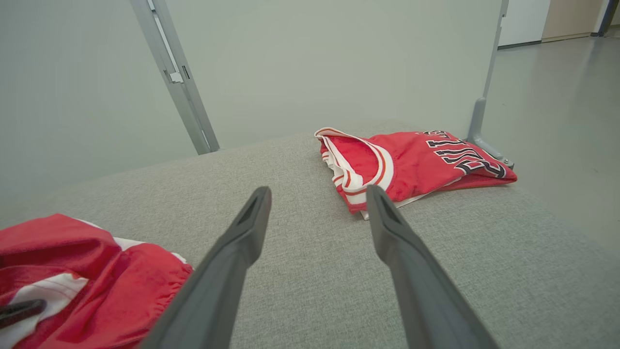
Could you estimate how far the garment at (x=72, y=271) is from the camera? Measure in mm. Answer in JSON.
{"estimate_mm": 179}
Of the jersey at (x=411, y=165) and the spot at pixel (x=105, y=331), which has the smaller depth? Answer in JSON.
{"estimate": "spot at pixel (x=105, y=331)"}
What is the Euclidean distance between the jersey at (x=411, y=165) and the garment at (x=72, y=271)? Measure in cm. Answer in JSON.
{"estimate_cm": 33.8}
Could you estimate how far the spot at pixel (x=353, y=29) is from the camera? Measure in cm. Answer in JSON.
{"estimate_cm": 67.2}
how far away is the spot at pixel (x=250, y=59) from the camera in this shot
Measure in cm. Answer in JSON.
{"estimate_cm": 67.3}
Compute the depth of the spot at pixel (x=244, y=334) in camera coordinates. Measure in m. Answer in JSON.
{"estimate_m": 0.178}
